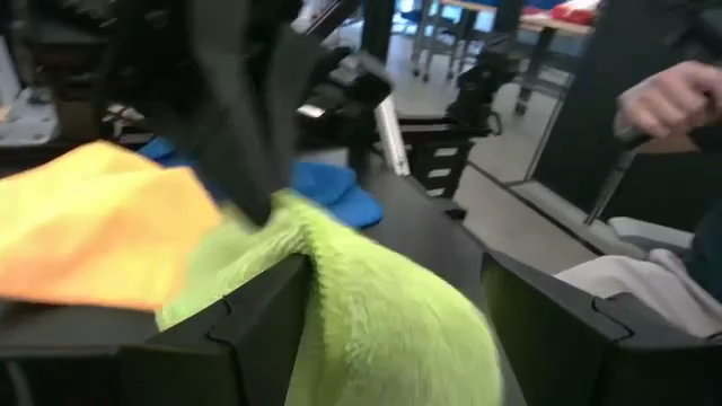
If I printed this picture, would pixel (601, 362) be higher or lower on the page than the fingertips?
lower

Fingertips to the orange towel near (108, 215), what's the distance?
254 mm

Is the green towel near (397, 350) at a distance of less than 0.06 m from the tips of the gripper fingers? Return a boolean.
true

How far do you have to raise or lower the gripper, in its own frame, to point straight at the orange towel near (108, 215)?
42 mm down

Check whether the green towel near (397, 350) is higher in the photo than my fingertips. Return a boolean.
false

